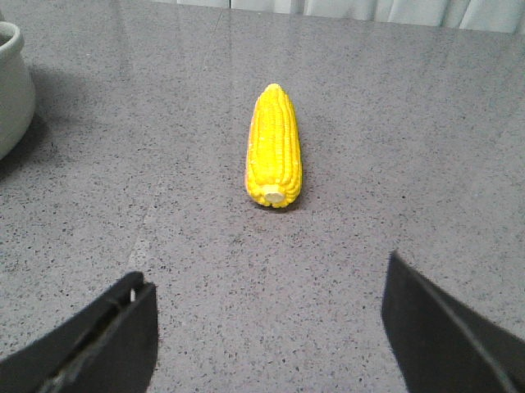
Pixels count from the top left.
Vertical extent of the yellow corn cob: 4.6 cm
